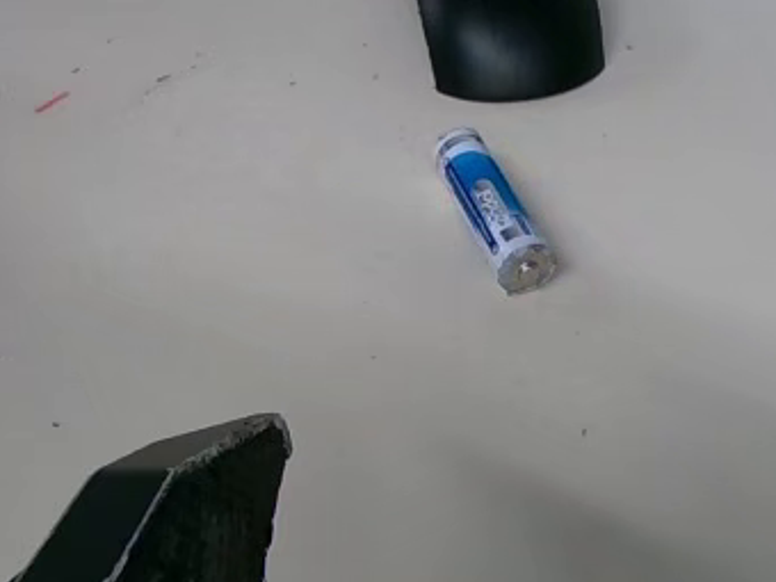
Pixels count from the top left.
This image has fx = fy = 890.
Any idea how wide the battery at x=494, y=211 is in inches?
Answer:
0.5 inches
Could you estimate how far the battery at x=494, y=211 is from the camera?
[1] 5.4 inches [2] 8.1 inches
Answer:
2
